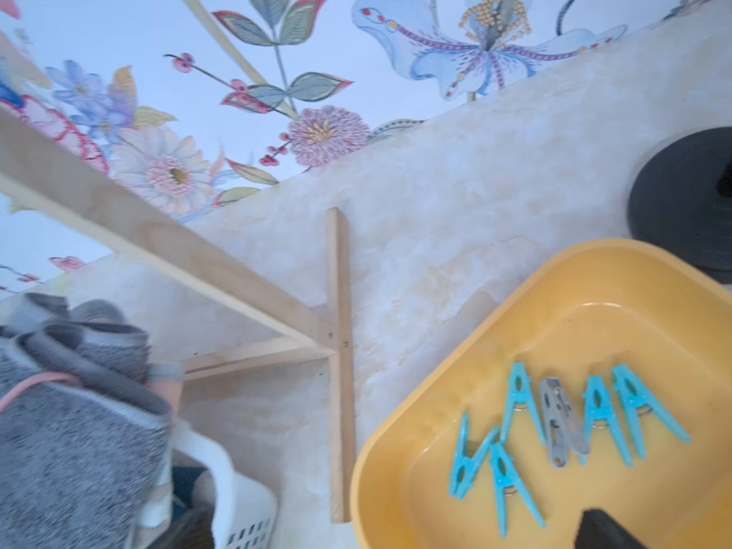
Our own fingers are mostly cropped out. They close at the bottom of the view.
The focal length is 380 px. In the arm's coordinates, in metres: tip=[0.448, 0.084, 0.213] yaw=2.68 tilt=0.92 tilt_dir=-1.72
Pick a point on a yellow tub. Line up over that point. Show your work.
Yellow tub: at (722, 500)
Going straight down, the gripper lands at: (496, 511)
Gap right in the image: about 0.129 m
Gap up in the image: about 0.008 m
Image right, in the arm's axes = (cos(yaw), sin(yaw)) = (cos(2.68), sin(2.68)) = (-0.895, 0.445)
Image up, in the arm's axes = (-sin(yaw), cos(yaw)) = (-0.445, -0.895)
Move = gap right * image right + gap up * image up = 0.129 * (-0.895, 0.445) + 0.008 * (-0.445, -0.895) = (-0.119, 0.050) m
New position = tip + move = (0.448, 0.084) + (-0.119, 0.050) = (0.329, 0.134) m
Length of the move = sqrt((-0.119)^2 + 0.050^2) = 0.129 m
Lined up to begin with (within 0.02 m)? 0.129 >= 0.02, so no
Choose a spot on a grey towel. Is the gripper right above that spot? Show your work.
Grey towel: at (58, 469)
Going straight down, the gripper lands at: (496, 511)
Gap right in the image: about -0.232 m
Gap up in the image: about 0.019 m
Image right, in the arm's axes = (cos(yaw), sin(yaw)) = (cos(2.68), sin(2.68)) = (-0.895, 0.445)
Image up, in the arm's axes = (-sin(yaw), cos(yaw)) = (-0.445, -0.895)
Move = gap right * image right + gap up * image up = -0.232 * (-0.895, 0.445) + 0.019 * (-0.445, -0.895) = (0.199, -0.120) m
New position = tip + move = (0.448, 0.084) + (0.199, -0.120) = (0.647, -0.036) m
Length of the move = sqrt(0.199^2 + (-0.120)^2) = 0.232 m
Lined up (within 0.02 m)? 0.232 >= 0.02, so no
